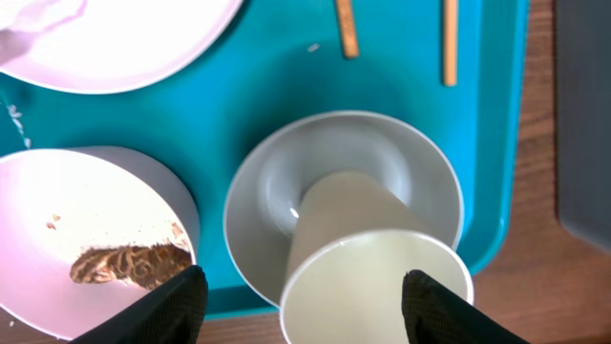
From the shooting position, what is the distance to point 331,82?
0.17 meters

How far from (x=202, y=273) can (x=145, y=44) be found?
0.435 feet

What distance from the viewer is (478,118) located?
18.2 cm

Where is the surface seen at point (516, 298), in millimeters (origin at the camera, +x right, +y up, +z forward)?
(158, -94, 231)

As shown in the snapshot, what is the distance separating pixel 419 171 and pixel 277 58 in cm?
10.3

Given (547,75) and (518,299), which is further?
(518,299)

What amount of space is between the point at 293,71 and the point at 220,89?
4.3 cm

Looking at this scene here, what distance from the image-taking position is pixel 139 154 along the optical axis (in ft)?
0.59

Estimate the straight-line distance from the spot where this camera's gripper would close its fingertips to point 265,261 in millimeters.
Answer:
90

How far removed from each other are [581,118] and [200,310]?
0.693 feet

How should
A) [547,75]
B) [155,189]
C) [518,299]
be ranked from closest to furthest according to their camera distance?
1. [155,189]
2. [547,75]
3. [518,299]

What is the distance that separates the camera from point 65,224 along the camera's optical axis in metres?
0.18

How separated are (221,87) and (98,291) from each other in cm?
15.0

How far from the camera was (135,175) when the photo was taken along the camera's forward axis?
0.491 feet

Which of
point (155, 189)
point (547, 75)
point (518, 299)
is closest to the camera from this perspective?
point (155, 189)

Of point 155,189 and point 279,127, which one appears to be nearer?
point 155,189

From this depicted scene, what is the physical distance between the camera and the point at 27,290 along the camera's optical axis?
0.17 metres

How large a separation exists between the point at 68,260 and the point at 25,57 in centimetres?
11.8

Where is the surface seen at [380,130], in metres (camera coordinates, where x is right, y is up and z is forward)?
(0.040, 0.024, 0.171)

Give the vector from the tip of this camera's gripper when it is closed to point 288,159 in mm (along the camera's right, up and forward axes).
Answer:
(-10, 42, 89)

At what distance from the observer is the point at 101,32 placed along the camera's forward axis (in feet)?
0.53

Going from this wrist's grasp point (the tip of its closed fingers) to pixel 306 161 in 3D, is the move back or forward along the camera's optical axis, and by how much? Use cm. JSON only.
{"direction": "forward", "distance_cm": 8.9}

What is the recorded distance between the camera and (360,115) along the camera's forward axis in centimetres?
16.3

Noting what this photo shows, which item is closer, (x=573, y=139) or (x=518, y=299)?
(x=573, y=139)

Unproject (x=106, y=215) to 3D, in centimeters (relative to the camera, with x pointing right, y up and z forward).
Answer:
(-12.5, -2.6, 19.2)

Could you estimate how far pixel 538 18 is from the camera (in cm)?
16.5

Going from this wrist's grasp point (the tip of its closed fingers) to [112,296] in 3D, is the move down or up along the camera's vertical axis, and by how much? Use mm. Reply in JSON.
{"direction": "down", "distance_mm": 44}
